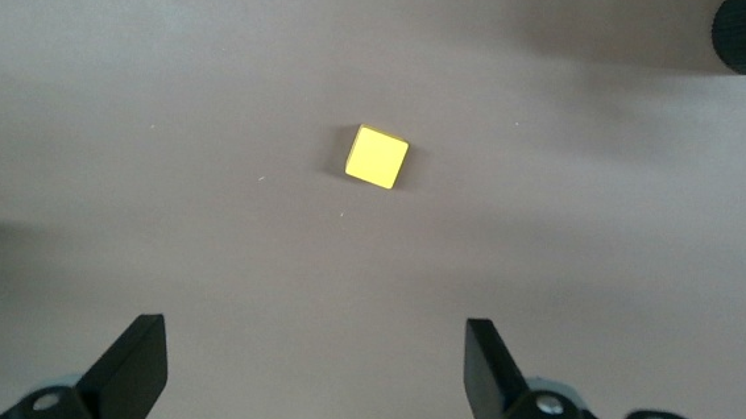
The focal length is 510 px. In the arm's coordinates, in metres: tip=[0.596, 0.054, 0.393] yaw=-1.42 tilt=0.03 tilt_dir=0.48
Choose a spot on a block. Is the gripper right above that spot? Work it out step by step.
Block: at (376, 158)
Going straight down, the gripper lands at: (344, 169)
Error right in the image ≈ 0.033 m
Error up in the image ≈ 0.017 m
Image right, in the arm's axes = (cos(yaw), sin(yaw)) = (cos(-1.42), sin(-1.42)) = (0.150, -0.989)
Image up, in the arm's axes = (-sin(yaw), cos(yaw)) = (0.989, 0.150)
Move = error right × image right + error up × image up = 0.033 × (0.150, -0.989) + 0.017 × (0.989, 0.150) = (0.022, -0.030) m
New position = tip + move = (0.596, 0.054) + (0.022, -0.030) = (0.618, 0.024) m
Distance to move = √(0.022² + (-0.030)²) = 0.037 m
Lined up (within 0.02 m)? 0.037 ≥ 0.02, so no
